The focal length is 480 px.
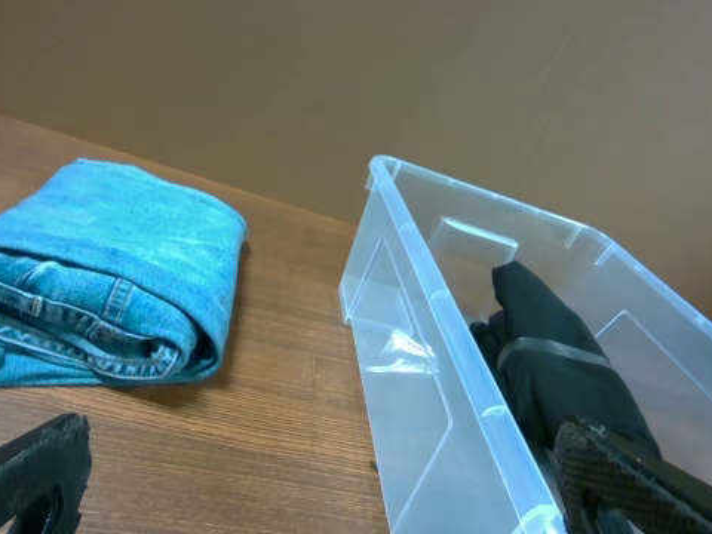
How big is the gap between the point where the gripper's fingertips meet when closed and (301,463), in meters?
0.221

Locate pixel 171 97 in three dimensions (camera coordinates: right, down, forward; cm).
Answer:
(-20.8, -19.1, 52.9)

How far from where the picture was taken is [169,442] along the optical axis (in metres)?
0.270

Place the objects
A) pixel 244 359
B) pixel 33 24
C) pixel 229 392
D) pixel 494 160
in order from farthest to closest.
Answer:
pixel 494 160 → pixel 33 24 → pixel 244 359 → pixel 229 392

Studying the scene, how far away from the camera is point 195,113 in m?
0.540

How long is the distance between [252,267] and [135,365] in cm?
18.9

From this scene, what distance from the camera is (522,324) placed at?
0.350m

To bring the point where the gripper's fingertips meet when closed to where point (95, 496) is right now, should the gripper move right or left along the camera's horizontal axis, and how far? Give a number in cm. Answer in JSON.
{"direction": "left", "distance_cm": 12.3}

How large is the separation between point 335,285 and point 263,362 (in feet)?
0.484

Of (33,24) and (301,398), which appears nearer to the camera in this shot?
(301,398)

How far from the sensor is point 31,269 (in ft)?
0.897

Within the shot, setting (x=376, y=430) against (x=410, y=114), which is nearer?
(x=376, y=430)

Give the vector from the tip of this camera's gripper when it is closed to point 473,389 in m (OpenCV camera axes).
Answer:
(0.057, 0.019, 0.117)

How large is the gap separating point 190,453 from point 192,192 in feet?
0.837

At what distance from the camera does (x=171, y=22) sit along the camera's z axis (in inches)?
19.28

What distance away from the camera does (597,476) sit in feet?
0.273

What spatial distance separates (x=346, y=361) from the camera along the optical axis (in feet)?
1.290

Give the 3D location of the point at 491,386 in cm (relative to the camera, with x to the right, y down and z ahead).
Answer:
(5.9, 5.2, 21.2)

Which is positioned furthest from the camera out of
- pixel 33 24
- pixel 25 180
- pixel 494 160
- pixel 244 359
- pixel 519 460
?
pixel 494 160

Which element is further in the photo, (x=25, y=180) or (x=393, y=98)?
(x=393, y=98)

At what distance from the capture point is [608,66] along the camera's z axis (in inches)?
21.84

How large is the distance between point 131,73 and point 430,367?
18.17 inches

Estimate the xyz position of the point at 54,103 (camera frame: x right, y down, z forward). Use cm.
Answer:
(-34.0, -18.5, 52.0)

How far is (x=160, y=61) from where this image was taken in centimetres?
50.9

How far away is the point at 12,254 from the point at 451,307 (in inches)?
10.36

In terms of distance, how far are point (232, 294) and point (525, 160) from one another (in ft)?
1.384

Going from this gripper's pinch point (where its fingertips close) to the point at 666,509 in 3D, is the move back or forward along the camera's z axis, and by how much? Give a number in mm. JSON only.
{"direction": "back", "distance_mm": 27}
